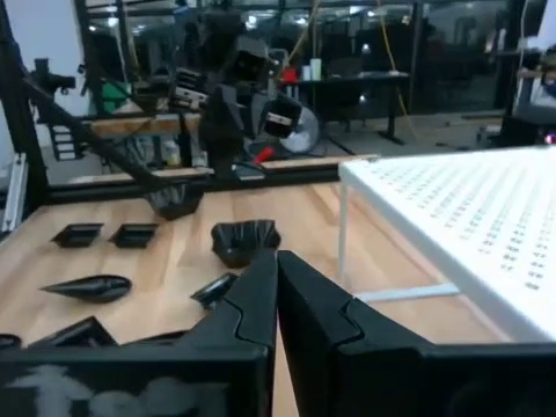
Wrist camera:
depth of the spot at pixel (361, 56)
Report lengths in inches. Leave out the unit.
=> 177.6
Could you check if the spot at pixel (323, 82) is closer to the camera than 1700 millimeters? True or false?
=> False
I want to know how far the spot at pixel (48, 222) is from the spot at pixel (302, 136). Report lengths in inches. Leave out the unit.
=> 127.9
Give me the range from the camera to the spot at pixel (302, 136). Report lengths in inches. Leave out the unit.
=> 146.8
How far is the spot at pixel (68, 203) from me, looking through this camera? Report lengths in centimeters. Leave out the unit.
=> 70.9
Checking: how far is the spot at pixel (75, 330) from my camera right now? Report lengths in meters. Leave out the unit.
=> 0.350
